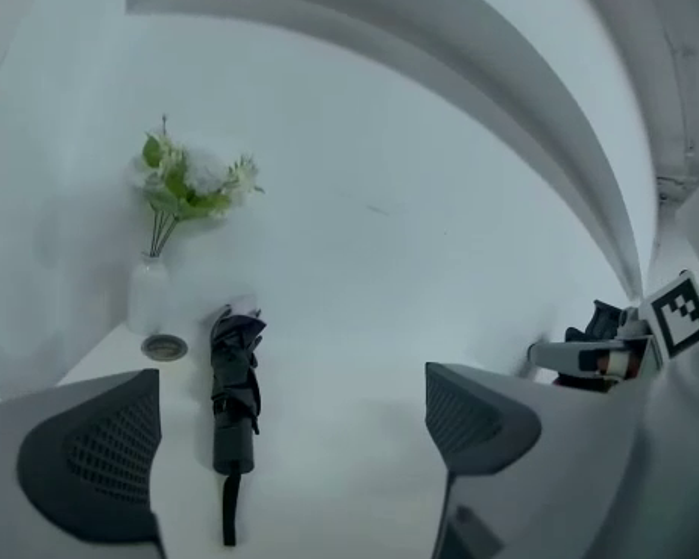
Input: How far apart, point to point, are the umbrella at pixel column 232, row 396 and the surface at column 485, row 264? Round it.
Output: 61 cm
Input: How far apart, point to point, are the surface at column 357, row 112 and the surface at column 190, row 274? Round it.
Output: 41 cm
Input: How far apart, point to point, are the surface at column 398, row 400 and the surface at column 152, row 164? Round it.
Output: 46 cm
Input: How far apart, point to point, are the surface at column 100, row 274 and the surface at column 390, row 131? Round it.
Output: 60 cm
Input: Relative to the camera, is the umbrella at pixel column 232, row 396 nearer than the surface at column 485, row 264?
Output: Yep
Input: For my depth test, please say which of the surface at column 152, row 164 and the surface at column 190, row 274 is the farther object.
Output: The surface at column 190, row 274
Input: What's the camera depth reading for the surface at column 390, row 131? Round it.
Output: 38 cm
